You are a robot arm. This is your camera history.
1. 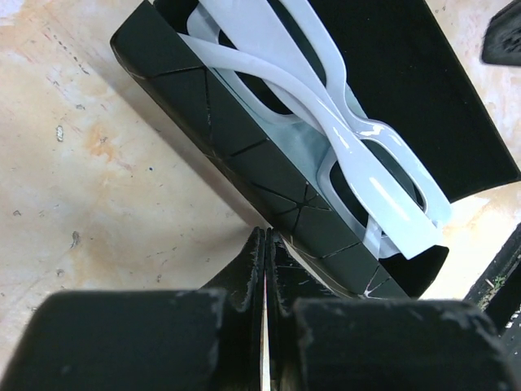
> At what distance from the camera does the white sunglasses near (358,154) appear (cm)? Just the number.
12.9
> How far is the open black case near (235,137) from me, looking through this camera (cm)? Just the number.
11.7
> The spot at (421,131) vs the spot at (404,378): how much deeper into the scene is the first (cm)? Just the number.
12.6
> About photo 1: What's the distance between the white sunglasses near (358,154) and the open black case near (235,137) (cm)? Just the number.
5.0
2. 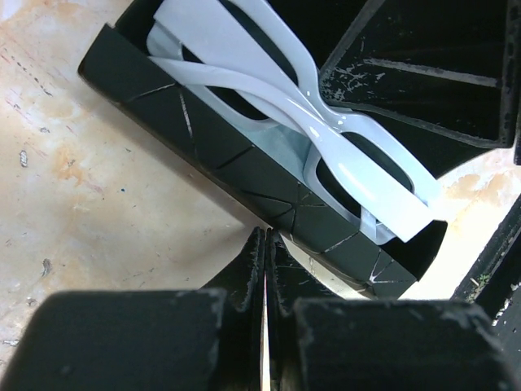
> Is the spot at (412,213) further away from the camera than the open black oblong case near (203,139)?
Yep
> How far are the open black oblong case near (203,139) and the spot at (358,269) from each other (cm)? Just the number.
8.4
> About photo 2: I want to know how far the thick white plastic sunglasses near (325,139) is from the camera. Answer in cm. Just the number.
12.5
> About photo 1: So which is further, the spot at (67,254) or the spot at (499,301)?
spot at (499,301)
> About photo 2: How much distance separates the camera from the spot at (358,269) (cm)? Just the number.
13.6
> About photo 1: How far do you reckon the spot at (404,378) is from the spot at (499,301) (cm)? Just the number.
24.5
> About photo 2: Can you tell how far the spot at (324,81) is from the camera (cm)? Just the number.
12.9
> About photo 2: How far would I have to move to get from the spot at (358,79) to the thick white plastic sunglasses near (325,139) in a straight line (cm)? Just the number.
2.6
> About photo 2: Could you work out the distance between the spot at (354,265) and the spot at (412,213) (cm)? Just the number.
3.4
